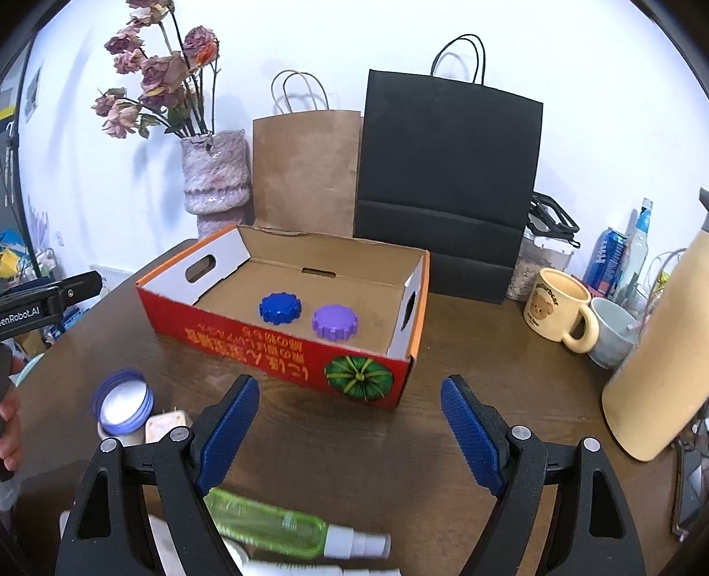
[request] What's the distance from my viewpoint to the blue ridged cap seen at (279, 308)?
[reply] Roughly 326mm.
[request] What's the distance from my viewpoint to the spot at (239, 214)?
[reply] Roughly 476mm.
[request] What's the distance from my viewpoint to the black paper bag seen at (449, 177)?
[reply] Roughly 337mm.
[request] What's the distance from my viewpoint to the yellow bear mug seen at (555, 309)?
[reply] Roughly 306mm.
[request] What's the distance from my viewpoint to the purple ridged cap seen at (335, 323)?
[reply] Roughly 308mm.
[request] What's the distance from my viewpoint to the red cardboard box seen at (247, 334)?
[reply] Roughly 226mm.
[request] Taking 300mm as the threshold, is the spot at (157, 128) beyond it from the camera?
[reply] Yes.
[request] Can you see whether the spot at (570, 433) or the green spray bottle seen at (283, 531) is farther from the camera?
[reply] The spot at (570, 433).
